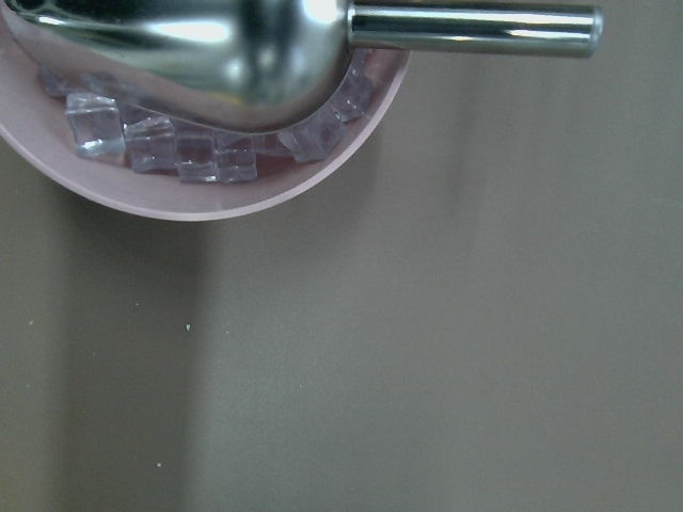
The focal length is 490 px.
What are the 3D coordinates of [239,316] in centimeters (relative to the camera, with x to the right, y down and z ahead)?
(-6.8, 4.1, 32.5)

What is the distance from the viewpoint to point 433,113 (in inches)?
12.28

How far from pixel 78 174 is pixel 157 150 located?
4.4 cm

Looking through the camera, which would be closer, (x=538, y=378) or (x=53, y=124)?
(x=53, y=124)

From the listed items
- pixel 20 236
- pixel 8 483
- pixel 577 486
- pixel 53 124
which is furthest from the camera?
pixel 577 486

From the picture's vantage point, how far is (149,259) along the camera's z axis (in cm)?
31.5

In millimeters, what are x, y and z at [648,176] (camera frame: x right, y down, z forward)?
(203, -52, 327)

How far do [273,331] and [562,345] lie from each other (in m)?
0.20

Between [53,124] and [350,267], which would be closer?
[53,124]

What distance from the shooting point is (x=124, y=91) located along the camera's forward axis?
0.741 ft

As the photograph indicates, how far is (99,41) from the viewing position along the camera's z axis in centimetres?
20.7

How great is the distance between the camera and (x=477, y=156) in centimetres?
31.8

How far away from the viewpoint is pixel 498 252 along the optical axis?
32.9cm

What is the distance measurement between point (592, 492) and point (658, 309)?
142mm

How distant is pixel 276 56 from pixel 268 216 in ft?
0.43

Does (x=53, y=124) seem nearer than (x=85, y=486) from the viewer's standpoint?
Yes

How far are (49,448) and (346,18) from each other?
329 mm

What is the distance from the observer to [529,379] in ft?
1.13

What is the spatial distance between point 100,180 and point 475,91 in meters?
0.22

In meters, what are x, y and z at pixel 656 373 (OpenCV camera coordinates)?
(0.223, 0.085, 0.349)

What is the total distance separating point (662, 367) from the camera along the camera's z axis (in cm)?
34.9

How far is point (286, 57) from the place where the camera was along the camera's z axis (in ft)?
0.66

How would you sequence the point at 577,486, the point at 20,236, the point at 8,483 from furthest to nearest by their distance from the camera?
the point at 577,486
the point at 8,483
the point at 20,236
